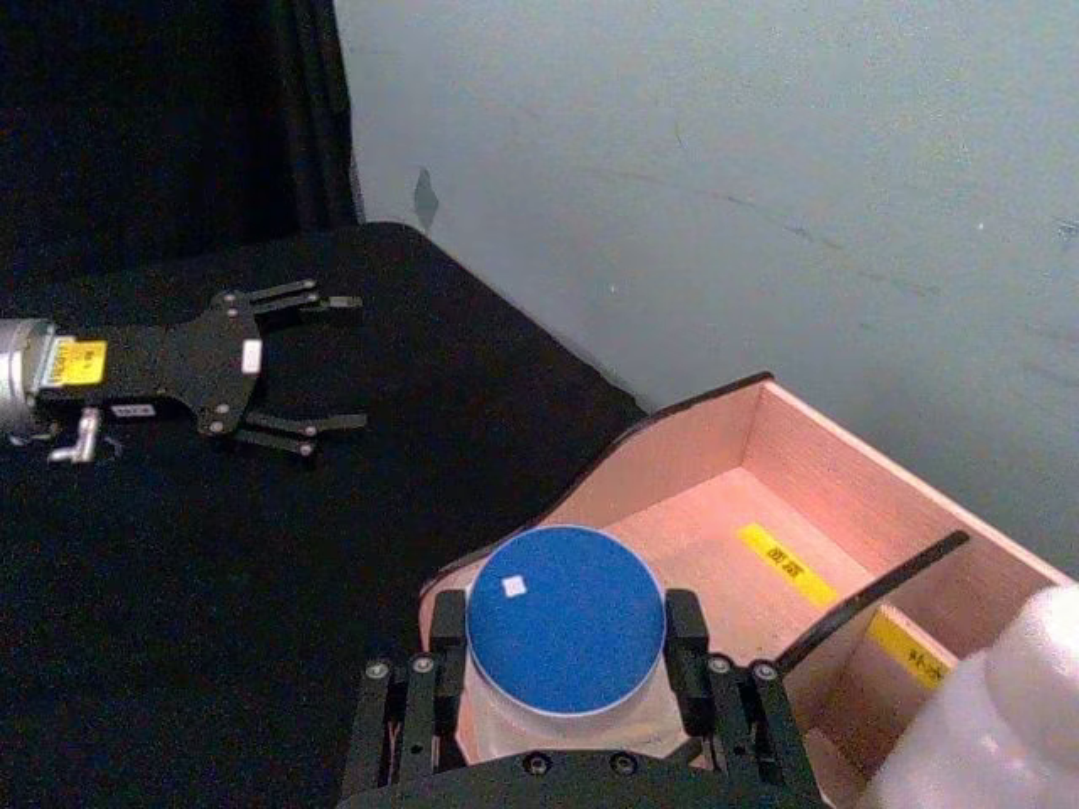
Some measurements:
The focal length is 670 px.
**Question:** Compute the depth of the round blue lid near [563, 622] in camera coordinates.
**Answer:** 15.1 cm

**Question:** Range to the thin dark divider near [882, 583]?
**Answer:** 22.9 cm

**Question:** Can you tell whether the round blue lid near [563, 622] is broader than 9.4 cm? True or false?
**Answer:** false

